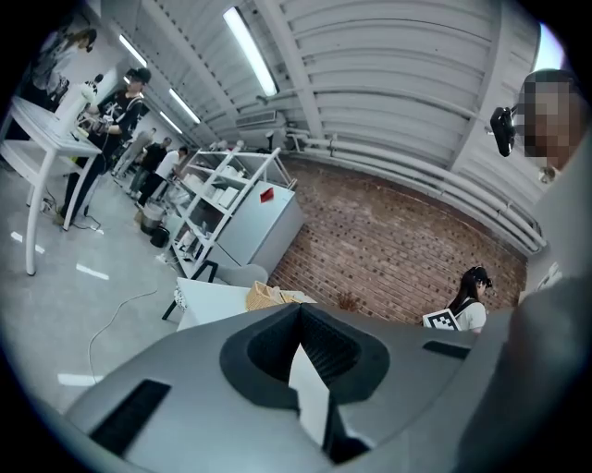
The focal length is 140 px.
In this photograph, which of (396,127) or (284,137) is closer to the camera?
(396,127)

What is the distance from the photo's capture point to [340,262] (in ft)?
5.18

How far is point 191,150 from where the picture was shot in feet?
14.68

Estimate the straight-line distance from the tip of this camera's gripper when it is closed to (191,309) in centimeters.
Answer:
40.2

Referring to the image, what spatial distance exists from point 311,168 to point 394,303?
2.29 metres

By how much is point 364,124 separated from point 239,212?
2050 millimetres

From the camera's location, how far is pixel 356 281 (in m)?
1.45

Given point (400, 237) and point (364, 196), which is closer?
point (400, 237)

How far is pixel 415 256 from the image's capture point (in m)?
1.33

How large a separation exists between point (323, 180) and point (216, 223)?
65.79 inches

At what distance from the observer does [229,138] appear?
3662mm

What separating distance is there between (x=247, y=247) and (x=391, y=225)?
1660 mm

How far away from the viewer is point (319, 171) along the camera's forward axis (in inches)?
86.73

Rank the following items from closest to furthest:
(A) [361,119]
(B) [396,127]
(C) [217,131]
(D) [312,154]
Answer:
(B) [396,127], (A) [361,119], (D) [312,154], (C) [217,131]

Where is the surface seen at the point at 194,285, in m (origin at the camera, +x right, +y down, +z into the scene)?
(-0.370, 0.184, 0.414)

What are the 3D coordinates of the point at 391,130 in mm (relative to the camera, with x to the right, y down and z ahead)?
(1226, -1377, 1405)

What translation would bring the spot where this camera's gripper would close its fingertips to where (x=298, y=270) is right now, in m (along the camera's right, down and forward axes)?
(-0.017, 0.391, 1.587)

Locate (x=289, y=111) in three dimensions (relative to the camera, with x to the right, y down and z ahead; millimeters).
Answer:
(-175, -2155, 1983)

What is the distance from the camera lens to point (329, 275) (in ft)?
5.12

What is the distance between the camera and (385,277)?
1.37 metres

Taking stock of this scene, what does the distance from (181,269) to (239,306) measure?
5.846 feet

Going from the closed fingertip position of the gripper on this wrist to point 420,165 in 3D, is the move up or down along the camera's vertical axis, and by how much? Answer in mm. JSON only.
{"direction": "up", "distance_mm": 838}

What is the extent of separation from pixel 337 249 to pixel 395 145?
1.71m

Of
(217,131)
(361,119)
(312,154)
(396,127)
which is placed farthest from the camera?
(217,131)

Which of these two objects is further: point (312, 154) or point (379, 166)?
point (312, 154)

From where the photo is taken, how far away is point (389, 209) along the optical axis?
5.321 feet

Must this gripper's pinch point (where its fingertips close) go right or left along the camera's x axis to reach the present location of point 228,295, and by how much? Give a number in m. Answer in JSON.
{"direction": "left", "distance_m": 0.302}
